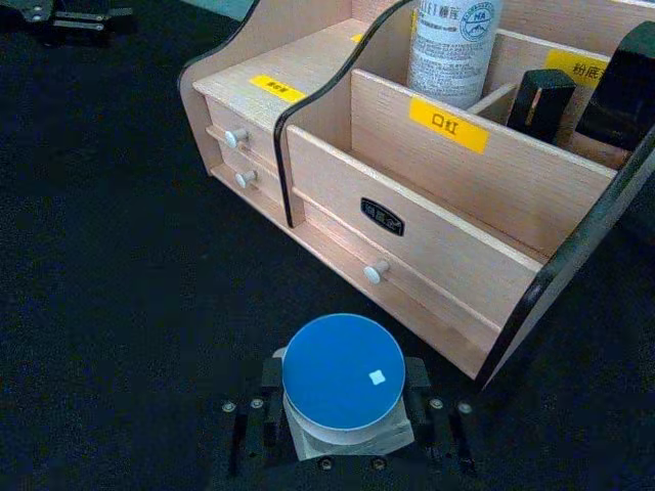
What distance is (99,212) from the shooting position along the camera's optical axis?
333 millimetres

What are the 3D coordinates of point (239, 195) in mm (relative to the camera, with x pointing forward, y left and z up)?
(335, 71, 41)

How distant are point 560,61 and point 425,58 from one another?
7.2 centimetres

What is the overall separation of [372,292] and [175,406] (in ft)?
0.438

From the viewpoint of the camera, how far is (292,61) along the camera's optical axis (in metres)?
0.316

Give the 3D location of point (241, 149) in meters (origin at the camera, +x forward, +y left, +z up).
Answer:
(0.306, 0.064, 0.073)

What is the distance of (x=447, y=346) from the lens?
0.230 meters

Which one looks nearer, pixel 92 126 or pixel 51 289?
pixel 51 289

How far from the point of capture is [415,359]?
154 mm

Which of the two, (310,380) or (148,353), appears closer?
(310,380)

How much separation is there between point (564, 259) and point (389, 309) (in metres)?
0.116

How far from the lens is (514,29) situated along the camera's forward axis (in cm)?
27.4

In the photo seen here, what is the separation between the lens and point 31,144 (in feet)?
1.336

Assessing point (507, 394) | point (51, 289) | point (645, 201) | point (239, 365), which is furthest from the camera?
point (645, 201)

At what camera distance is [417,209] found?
0.632 ft

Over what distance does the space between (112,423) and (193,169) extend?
8.81 inches

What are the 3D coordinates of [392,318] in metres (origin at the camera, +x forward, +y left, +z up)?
(0.253, -0.042, -0.046)

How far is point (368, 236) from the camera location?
239 mm

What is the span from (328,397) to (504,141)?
0.494ft

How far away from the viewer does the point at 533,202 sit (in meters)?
0.208

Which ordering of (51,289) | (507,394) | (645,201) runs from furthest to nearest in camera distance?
(645,201) → (51,289) → (507,394)

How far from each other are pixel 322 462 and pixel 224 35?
24.23 inches

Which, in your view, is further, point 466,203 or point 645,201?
point 645,201
